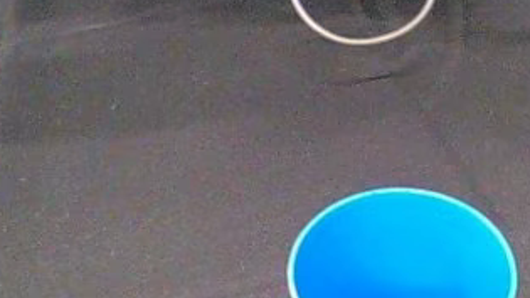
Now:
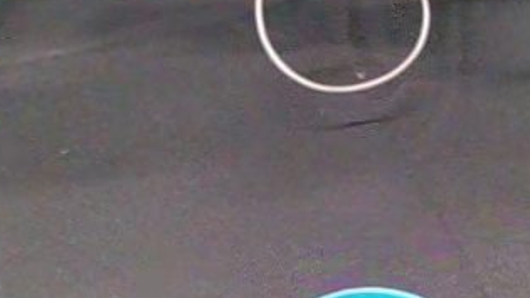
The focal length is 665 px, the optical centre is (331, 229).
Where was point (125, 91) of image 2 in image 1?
[163, 57]
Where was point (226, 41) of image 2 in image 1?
[253, 15]
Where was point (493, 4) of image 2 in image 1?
out of view
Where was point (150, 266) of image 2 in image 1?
[199, 195]
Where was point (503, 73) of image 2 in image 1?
[502, 35]
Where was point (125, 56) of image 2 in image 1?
[160, 28]
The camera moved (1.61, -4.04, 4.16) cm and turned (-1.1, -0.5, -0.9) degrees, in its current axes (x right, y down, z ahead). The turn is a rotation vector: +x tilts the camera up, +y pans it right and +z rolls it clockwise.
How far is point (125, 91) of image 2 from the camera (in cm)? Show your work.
Same point in image 1: (163, 57)
Lens distortion: small
With the camera's turn undone = (163, 57) rotated by (1.1, 0.5, 0.9) degrees = (171, 41)
Shift in y = 41 - 91 = -50 px
Pixels from centre = 41 - 229 = -188 px
Depth = (focal length × move down - pixels from centre × move ahead) / shift = (665 × (-4.04) - (-188) × 4.16) / (-50) = (-2686.6 - (-782.08)) / (-50) = -1904.52 / (-50) = 38.1 cm
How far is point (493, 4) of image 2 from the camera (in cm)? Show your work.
Same point in image 1: out of view, so can't triangulate
Estimated depth ≈ 42.7 cm
